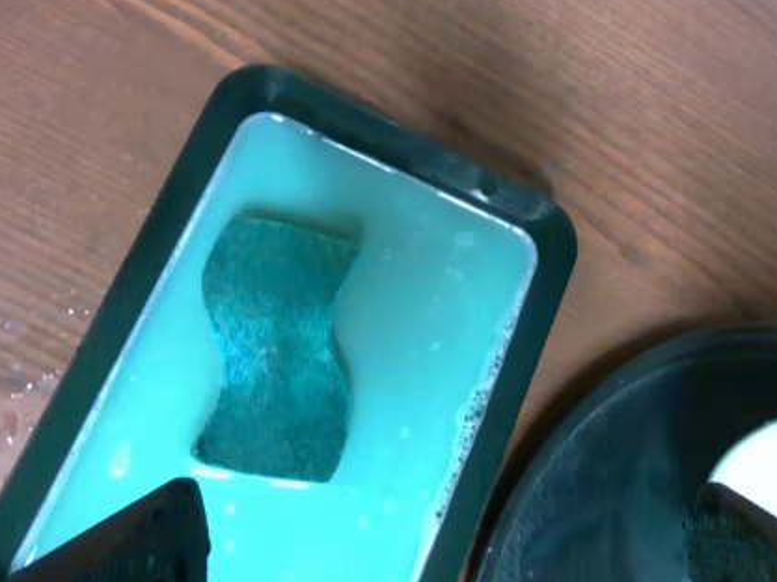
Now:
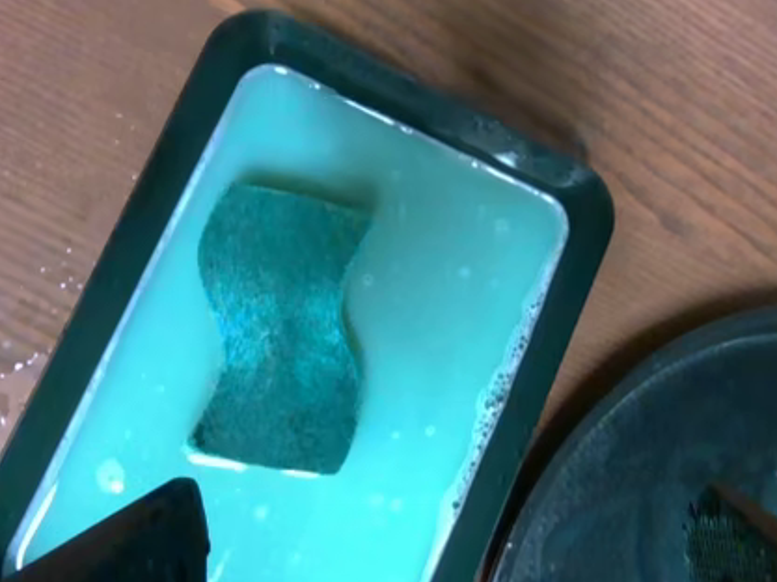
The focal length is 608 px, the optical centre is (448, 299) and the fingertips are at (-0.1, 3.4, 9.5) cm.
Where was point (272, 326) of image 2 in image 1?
[269, 346]
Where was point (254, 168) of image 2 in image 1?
[252, 203]
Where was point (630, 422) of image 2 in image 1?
[599, 435]
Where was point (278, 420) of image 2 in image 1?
[274, 432]
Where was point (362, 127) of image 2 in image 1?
[350, 168]
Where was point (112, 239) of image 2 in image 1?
[123, 267]
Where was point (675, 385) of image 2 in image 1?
[638, 400]
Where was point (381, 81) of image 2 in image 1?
[367, 127]
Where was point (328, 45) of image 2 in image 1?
[320, 96]
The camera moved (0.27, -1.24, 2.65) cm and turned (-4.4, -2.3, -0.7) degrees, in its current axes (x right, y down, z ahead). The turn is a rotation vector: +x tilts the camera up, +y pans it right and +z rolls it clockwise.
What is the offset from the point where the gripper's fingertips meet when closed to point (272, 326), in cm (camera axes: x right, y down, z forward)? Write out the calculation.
Same point in image 1: (269, 346)
Lens distortion: small
With the camera's turn undone = (269, 346) rotated by (4.4, 2.3, 0.7) degrees = (295, 297)
Shift in y = 297 - 326 = -29 px
Pixels from centre = 297 - 299 = -2 px
Depth = (focal length · move down - pixels from centre · move ahead) / shift = (608 · (-1.24) - (-2) · 2.65) / (-29) = (-753.92 - (-5.3)) / (-29) = -748.62 / (-29) = 25.8 cm
Right of the camera = (x - centre x) · depth / focal length = (272 - 448) · 25.8 / 608 = -7.5 cm
Down from the camera = (y - centre y) · depth / focal length = (326 - 299) · 25.8 / 608 = 1.1 cm
Offset = (right, down, depth) - fingertips = (-7.5, 1.1, 25.8) - (-0.1, 3.4, 9.5) = (-7.4, -2.3, 16.3) cm
Would the fingertips close on that exact spot? no
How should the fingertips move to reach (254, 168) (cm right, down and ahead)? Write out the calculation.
Same point in image 1: (252, 203)
Lens distortion: small
With the camera's turn undone = (252, 203) rotated by (4.4, 2.3, 0.7) degrees = (277, 154)
Shift in x = 277 - 254 = 23 px
Pixels from centre = 277 - 448 = -171 px
Depth = (focal length · move right - pixels from centre · move ahead) / shift = (608 · 0.27 - (-171) · 2.65) / 23 = (164.16 - (-453.15)) / 23 = 617.31 / 23 = 26.8 cm
Right of the camera = (x - centre x) · depth / focal length = (254 - 448) · 26.8 / 608 = -8.6 cm
Down from the camera = (y - centre y) · depth / focal length = (168 - 299) · 26.8 / 608 = -5.8 cm
Offset = (right, down, depth) - fingertips = (-8.6, -5.8, 26.8) - (-0.1, 3.4, 9.5) = (-8.5, -9.2, 17.3) cm
Would the fingertips close on that exact spot? no
